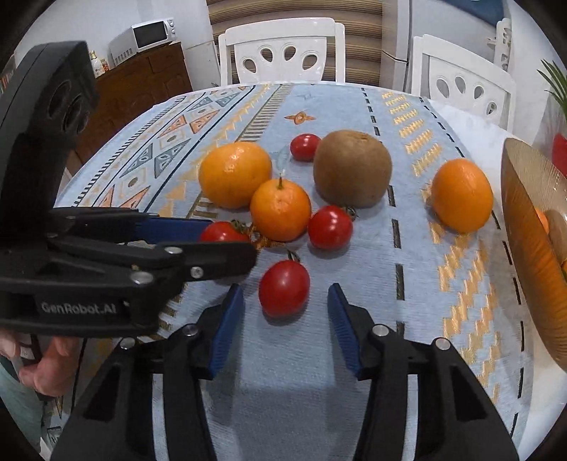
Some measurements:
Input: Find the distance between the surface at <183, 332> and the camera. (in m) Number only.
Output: 0.071
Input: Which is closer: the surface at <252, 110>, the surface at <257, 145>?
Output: surface at <257, 145>
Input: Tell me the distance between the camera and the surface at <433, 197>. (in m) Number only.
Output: 0.144
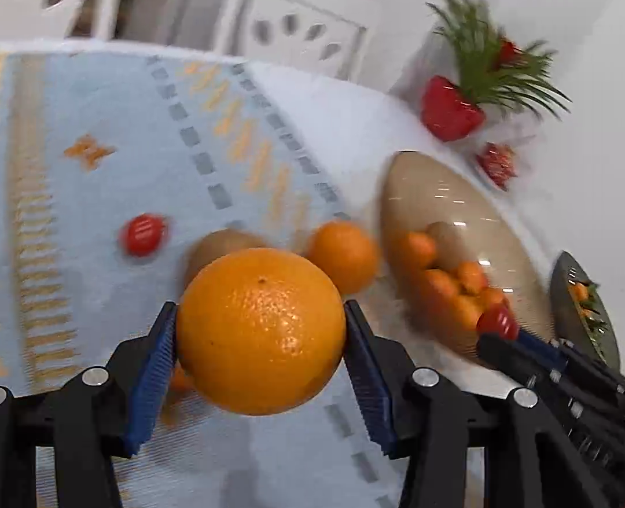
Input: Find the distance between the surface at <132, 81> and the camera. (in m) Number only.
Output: 0.320
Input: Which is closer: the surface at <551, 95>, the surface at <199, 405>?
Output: surface at <199, 405>
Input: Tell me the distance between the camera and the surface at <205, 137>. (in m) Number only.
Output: 0.327
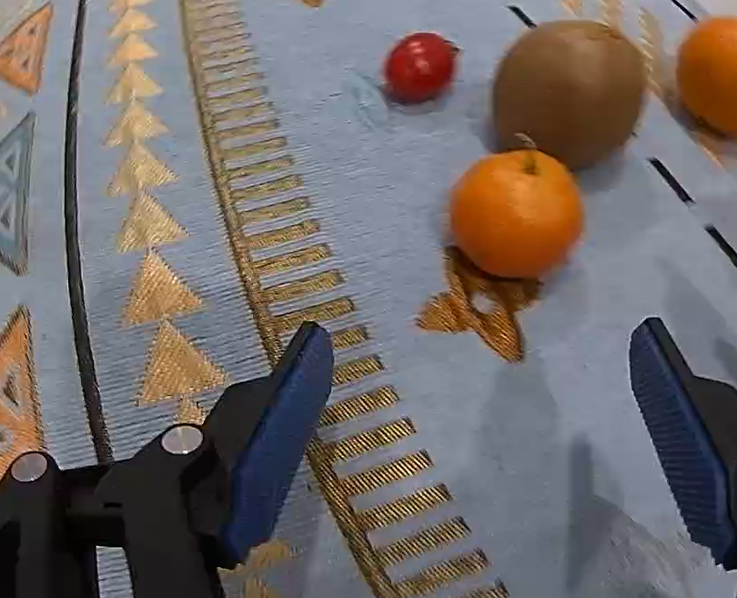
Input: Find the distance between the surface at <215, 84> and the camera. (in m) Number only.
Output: 0.223
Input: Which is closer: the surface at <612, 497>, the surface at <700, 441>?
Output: surface at <700, 441>
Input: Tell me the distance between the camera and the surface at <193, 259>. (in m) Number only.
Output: 0.181
